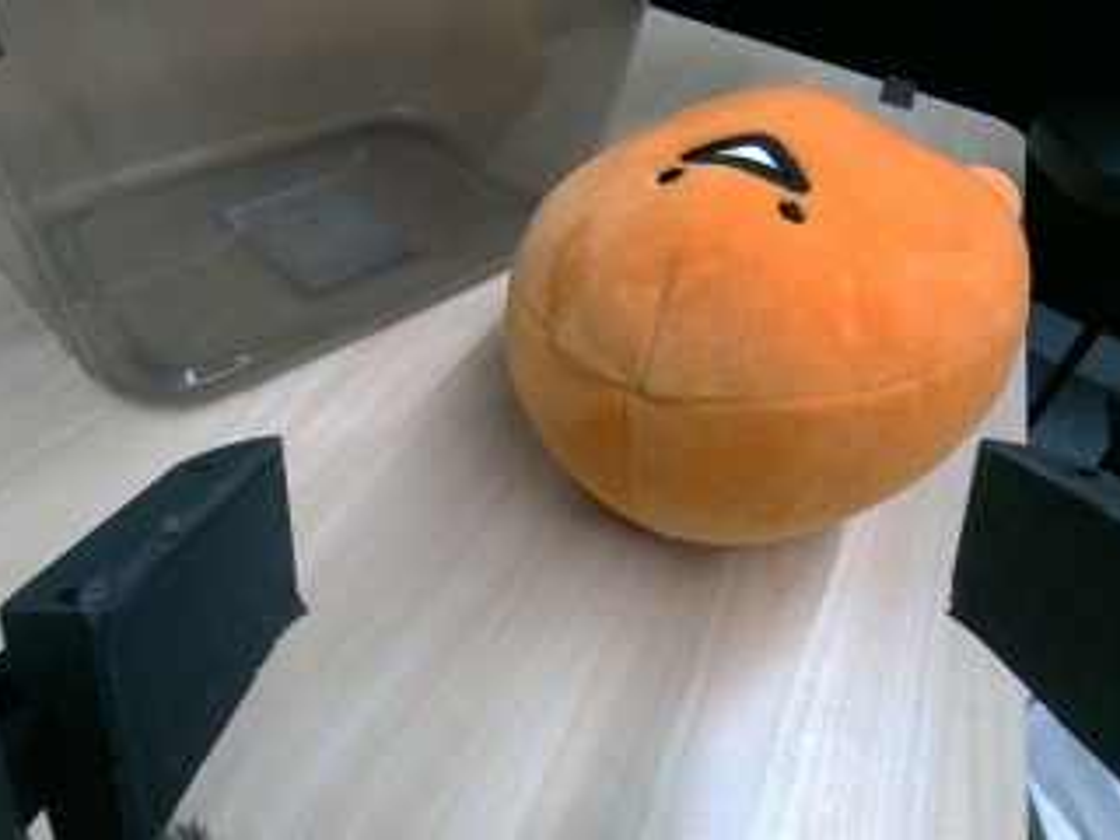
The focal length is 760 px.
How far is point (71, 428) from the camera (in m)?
0.213
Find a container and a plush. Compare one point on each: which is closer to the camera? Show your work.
Container: at (243, 169), depth ≈ 18.7 cm
Plush: at (771, 295), depth ≈ 14.6 cm
Comparison: 14.6 < 18.7
Answer: plush
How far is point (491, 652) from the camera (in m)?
0.186
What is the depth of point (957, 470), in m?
0.254
